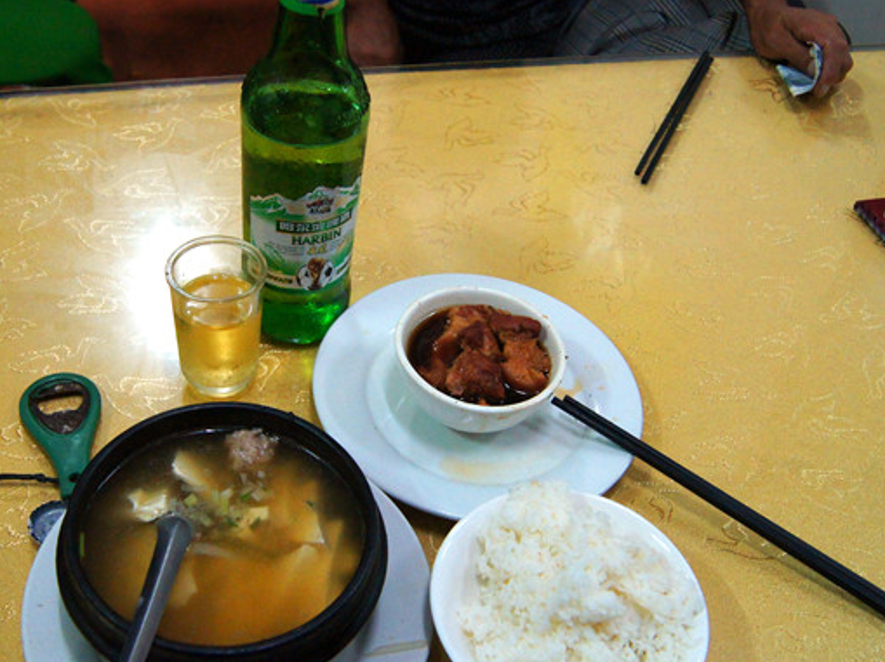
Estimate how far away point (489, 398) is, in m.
0.629
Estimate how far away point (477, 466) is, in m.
0.657
